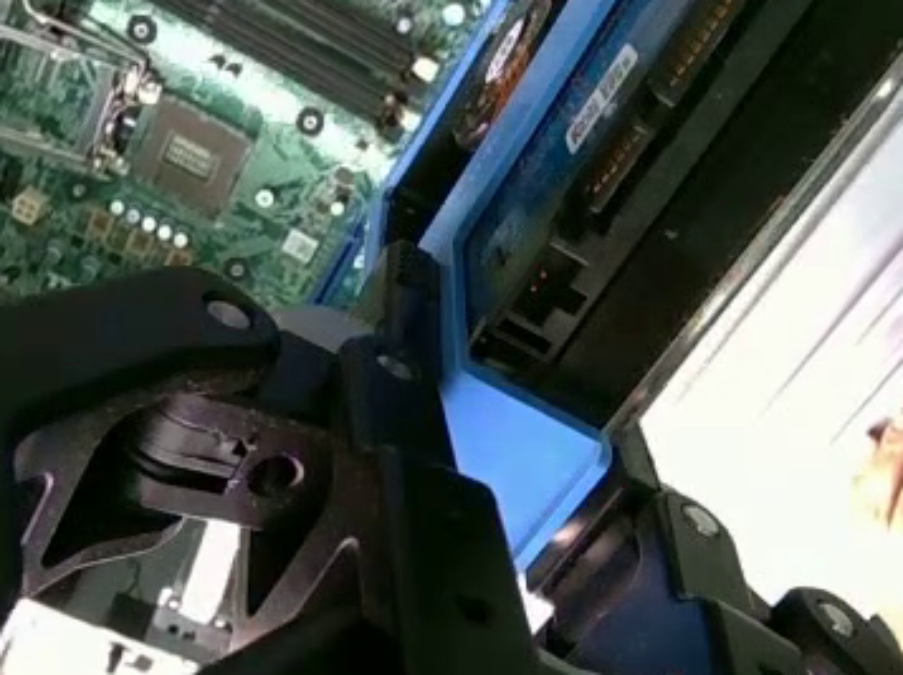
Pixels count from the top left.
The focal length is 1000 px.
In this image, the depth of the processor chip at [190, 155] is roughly 16.6 inches.
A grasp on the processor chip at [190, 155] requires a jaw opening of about 1.6 inches.
